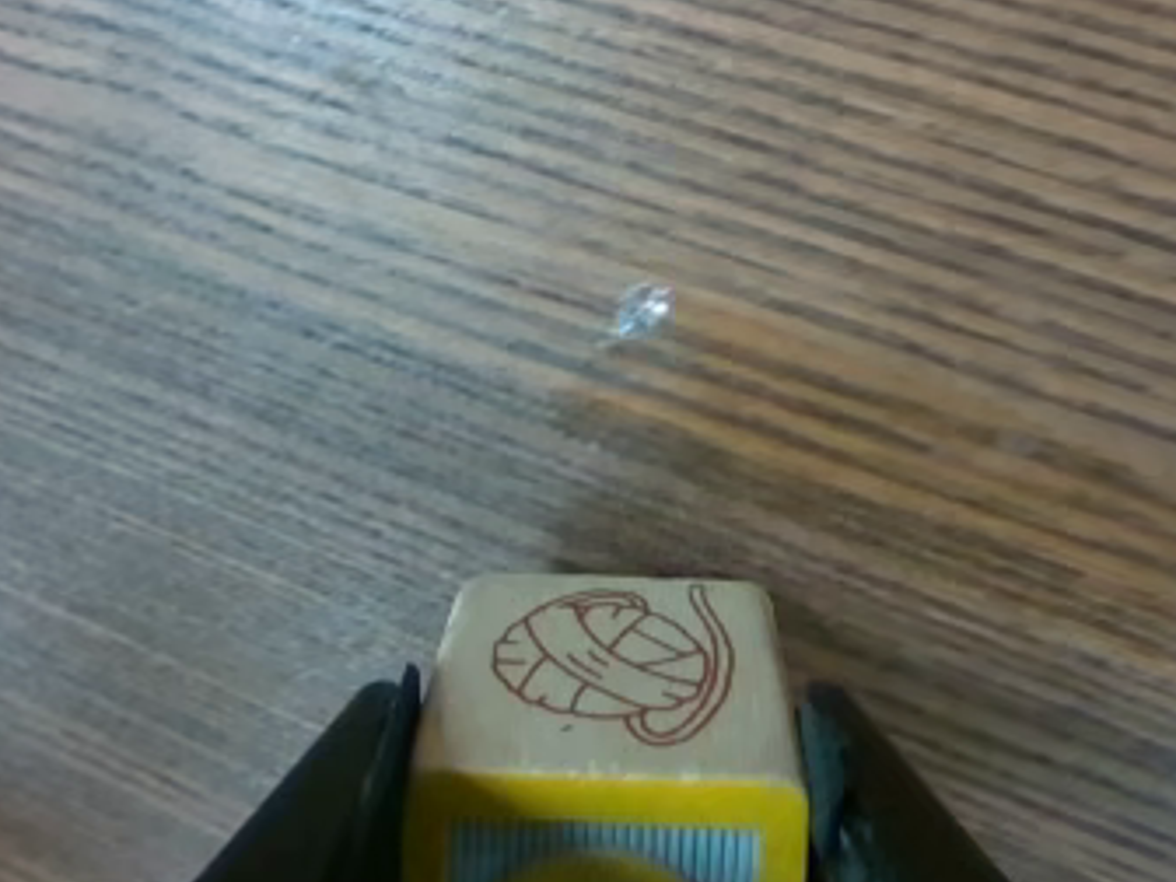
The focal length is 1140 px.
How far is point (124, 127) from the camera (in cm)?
12.4
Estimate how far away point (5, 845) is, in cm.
14.1
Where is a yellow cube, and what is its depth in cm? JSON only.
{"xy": [607, 778], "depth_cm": 7.9}
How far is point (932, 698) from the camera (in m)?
0.108
